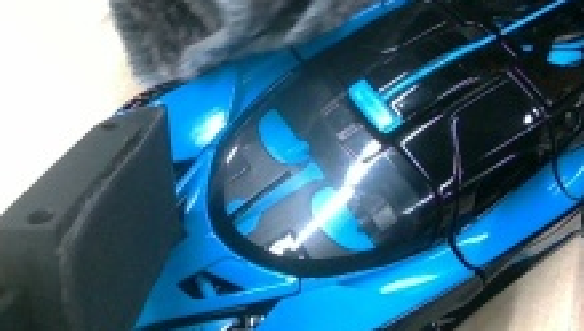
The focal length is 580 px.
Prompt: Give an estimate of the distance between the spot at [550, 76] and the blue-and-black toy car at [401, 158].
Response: 33 millimetres

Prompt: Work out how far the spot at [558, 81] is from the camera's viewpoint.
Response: 103 millimetres

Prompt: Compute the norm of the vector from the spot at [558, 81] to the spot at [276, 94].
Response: 53 millimetres

